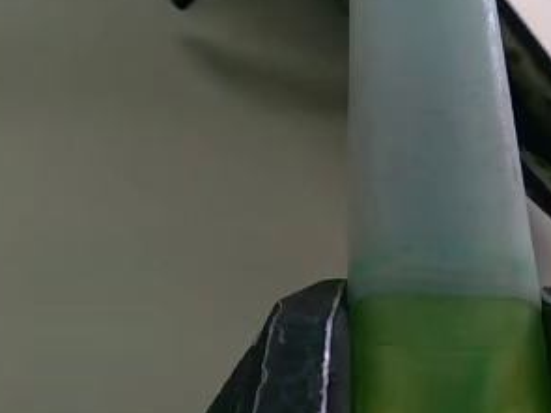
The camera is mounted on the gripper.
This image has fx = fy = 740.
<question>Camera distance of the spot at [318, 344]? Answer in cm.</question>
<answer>7.8 centimeters</answer>
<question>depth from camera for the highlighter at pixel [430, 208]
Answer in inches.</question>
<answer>3.8 inches</answer>
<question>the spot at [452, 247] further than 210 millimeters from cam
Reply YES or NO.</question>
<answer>NO</answer>
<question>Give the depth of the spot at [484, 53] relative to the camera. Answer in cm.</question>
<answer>11.2 centimeters</answer>
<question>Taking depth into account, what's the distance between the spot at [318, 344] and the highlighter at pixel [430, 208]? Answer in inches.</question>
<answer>1.1 inches</answer>
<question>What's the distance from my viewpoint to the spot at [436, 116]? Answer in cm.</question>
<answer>10.5 centimeters</answer>
